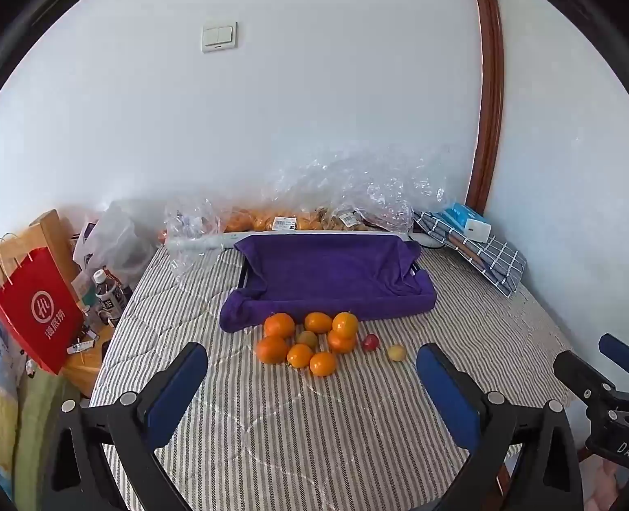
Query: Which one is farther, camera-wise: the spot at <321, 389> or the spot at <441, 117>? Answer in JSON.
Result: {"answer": "spot at <441, 117>"}
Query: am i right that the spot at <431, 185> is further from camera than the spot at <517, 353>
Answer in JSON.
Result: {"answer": true}
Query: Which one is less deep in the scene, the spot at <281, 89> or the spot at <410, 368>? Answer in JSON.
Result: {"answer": "spot at <410, 368>"}
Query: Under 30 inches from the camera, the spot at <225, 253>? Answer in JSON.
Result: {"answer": true}
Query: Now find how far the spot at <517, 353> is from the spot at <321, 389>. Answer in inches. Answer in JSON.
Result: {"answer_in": 14.0}
